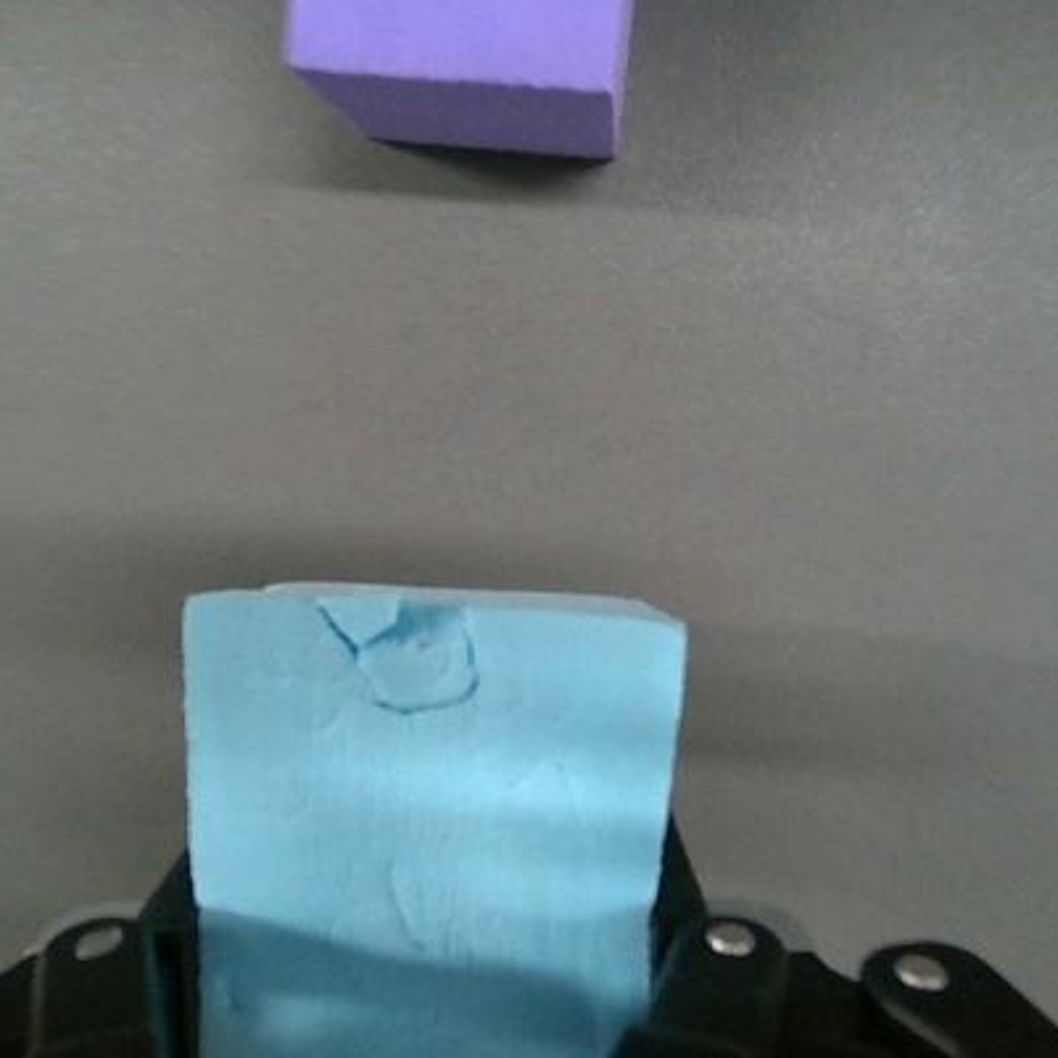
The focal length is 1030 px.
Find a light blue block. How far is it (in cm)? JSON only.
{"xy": [431, 774], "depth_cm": 11.5}
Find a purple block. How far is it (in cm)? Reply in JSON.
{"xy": [460, 1], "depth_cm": 18.5}
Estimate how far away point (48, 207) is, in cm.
25.6
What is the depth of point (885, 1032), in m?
0.101
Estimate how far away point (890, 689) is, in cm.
24.4
